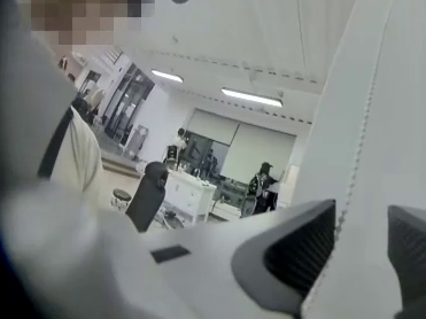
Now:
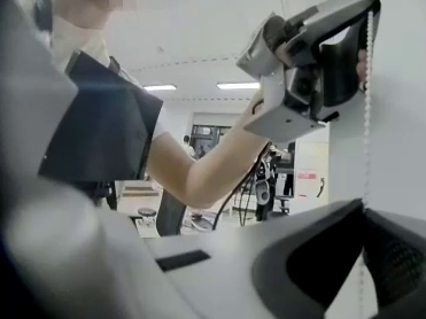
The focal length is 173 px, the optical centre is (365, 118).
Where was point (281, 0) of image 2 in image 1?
[300, 23]
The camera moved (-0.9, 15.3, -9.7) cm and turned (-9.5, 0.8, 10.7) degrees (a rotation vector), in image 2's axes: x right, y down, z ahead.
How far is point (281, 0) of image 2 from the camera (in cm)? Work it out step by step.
In image 1: (300, 23)
Lens distortion: too large to triangulate
Estimated depth ≈ 151.6 cm
